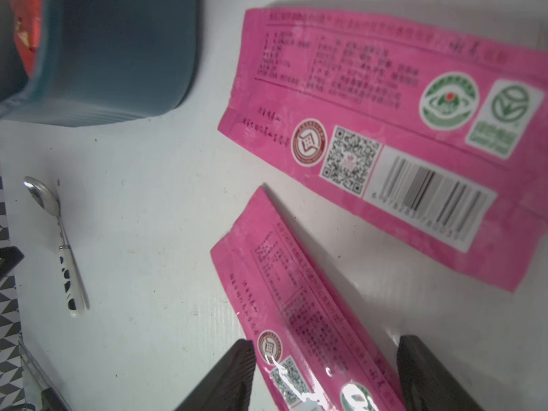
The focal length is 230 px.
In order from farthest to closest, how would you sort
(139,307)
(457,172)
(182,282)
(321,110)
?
(139,307)
(182,282)
(321,110)
(457,172)

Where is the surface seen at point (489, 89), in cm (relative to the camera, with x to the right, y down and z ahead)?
(5.6, -2.8, 5.5)

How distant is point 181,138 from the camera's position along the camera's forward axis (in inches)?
6.25

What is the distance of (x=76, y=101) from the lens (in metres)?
0.123

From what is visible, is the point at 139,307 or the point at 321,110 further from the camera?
the point at 139,307

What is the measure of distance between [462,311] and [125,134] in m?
0.237

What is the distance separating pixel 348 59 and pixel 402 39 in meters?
0.017

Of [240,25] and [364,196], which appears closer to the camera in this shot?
[364,196]

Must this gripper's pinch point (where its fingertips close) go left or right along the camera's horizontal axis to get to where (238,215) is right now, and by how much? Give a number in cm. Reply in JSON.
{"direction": "left", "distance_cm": 3.6}

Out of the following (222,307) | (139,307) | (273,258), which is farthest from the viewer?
(139,307)

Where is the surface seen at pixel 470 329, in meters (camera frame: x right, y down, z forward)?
(0.068, 0.040, 0.071)

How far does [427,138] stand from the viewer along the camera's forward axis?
0.063 m

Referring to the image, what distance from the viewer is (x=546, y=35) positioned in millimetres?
59

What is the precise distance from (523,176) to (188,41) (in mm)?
156

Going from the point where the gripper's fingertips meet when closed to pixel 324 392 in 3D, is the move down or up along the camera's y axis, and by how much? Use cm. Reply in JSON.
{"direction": "down", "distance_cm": 2.2}

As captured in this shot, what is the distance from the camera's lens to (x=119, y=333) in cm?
24.1

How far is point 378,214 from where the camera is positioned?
0.244ft

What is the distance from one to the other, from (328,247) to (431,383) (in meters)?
0.055

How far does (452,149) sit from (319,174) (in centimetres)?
4.2

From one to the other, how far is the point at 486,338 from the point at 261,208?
10.2 cm

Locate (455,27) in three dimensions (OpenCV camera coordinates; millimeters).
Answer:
(61, -56, 72)

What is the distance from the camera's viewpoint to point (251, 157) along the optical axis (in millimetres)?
125

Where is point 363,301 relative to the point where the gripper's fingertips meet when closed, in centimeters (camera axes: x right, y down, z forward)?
(2.2, -1.4, 0.2)

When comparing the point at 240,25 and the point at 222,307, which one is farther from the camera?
the point at 222,307

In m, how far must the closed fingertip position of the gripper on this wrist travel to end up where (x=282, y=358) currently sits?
0.025

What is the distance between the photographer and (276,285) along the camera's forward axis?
0.114 meters

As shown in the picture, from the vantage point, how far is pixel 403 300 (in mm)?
84
